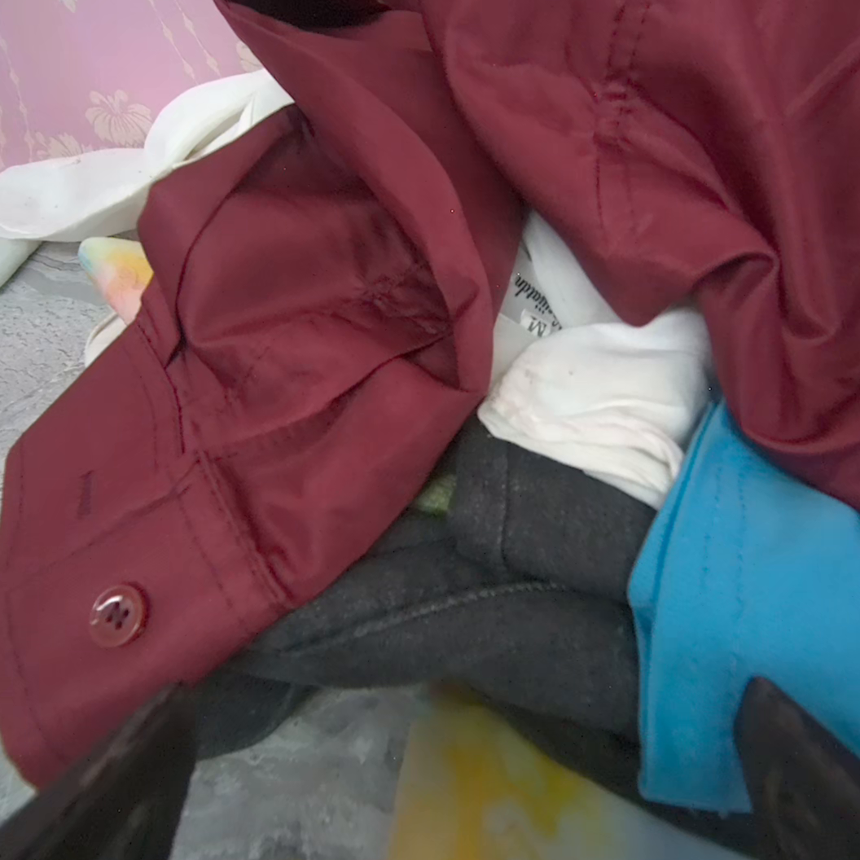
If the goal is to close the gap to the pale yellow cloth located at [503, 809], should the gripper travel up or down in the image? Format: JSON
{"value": "down"}

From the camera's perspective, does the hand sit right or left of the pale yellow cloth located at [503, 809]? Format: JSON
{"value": "left"}

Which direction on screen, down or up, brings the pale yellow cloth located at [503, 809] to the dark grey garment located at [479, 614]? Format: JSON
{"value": "up"}

